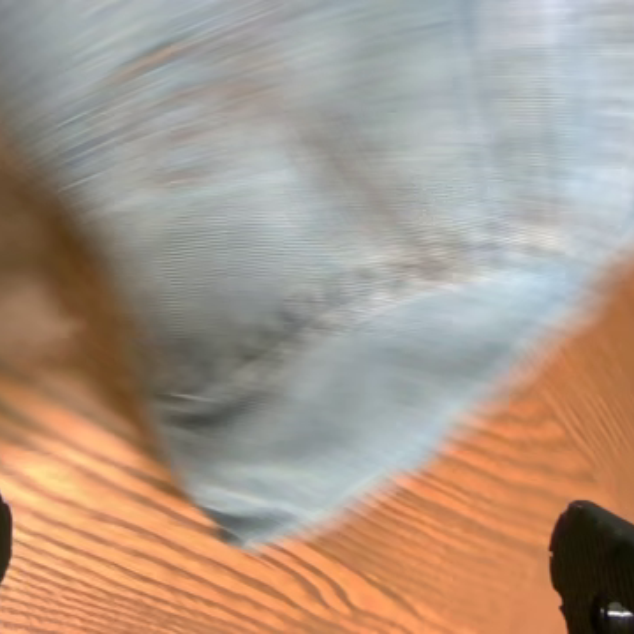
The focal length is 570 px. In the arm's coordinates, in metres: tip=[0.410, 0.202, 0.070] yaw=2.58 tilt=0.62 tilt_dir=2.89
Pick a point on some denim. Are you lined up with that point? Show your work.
Denim: pixel (250, 166)
Going straight down, the gripper lands at: (115, 369)
Gap right in the image ≈ 0.044 m
Gap up in the image ≈ 0.055 m
Image right, in the arm's axes = (cos(yaw), sin(yaw)) = (cos(2.58), sin(2.58)) = (-0.846, 0.533)
Image up, in the arm's axes = (-sin(yaw), cos(yaw)) = (-0.533, -0.846)
Move = gap right · image right + gap up · image up = 0.044 · (-0.846, 0.533) + 0.055 · (-0.533, -0.846) = (-0.067, -0.023) m
Target = tip + move = (0.410, 0.202) + (-0.067, -0.023) = (0.343, 0.179) m
Distance to move = √((-0.067)² + (-0.023)²) = 0.071 m
Lined up (within 0.02 m)? 0.071 ≥ 0.02, so no
